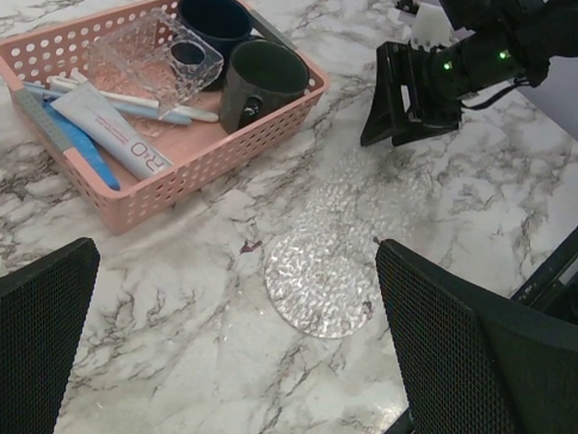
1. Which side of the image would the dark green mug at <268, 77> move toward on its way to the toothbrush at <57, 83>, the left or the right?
left
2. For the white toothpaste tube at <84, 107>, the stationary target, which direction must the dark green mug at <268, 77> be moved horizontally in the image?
left
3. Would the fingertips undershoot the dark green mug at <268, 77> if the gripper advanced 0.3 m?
yes
